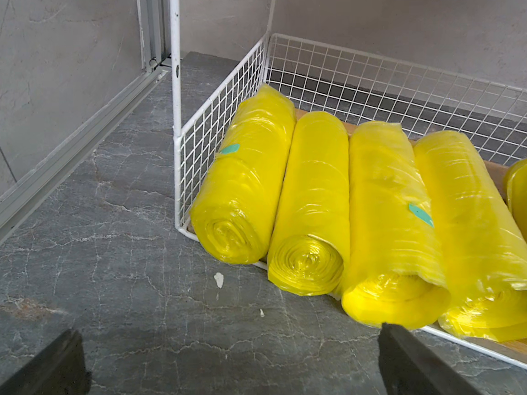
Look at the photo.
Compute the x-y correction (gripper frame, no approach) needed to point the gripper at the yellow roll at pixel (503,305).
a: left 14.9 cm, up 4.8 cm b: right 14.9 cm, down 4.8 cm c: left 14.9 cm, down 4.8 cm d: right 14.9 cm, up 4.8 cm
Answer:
b
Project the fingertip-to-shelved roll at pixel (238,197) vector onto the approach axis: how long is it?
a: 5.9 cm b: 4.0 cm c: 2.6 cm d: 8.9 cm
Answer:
d
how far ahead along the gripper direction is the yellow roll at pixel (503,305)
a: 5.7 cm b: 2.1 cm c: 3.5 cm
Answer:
a
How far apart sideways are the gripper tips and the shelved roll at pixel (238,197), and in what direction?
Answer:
Right 0.3 cm.
